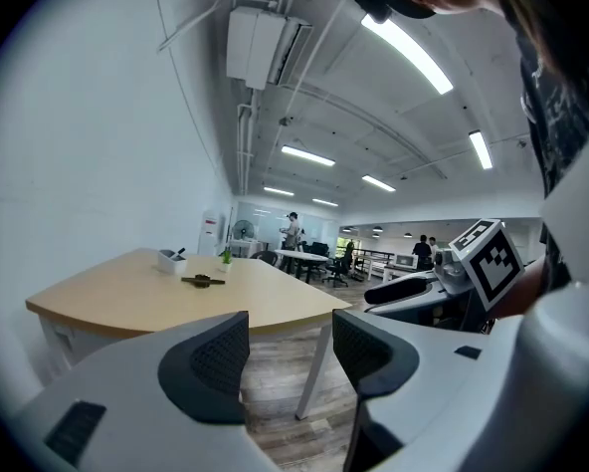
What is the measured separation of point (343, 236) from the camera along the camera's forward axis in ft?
18.710

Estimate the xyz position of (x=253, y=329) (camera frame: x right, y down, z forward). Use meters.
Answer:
(-0.103, 0.234, 0.334)

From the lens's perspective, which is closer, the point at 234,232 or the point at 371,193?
the point at 234,232

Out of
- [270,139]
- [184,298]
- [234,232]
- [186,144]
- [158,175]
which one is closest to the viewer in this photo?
[184,298]

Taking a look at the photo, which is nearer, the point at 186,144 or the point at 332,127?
the point at 186,144

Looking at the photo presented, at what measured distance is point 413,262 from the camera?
2.404 metres

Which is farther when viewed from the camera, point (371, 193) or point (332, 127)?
point (371, 193)

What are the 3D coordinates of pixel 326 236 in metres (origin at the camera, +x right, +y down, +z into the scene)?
(1.206, 0.019, 5.533)

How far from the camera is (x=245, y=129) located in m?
2.324

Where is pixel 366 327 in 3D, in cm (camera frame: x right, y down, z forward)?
(3.7, 4.7, 6.6)

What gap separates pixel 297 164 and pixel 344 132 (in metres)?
2.258

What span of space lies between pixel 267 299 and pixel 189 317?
0.277 meters

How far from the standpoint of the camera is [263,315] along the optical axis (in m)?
0.403

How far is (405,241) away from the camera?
203.89 inches

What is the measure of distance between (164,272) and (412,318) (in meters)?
0.830

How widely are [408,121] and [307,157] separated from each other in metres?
2.213

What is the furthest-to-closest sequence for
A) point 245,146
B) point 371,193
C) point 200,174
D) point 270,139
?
1. point 371,193
2. point 270,139
3. point 245,146
4. point 200,174

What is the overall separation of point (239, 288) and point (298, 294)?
0.255m

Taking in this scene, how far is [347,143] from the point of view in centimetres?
351.2

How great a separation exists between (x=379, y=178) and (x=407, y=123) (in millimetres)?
2935

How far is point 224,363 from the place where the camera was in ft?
0.186

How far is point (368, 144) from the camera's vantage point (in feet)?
10.968

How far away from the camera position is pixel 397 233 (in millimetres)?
5329
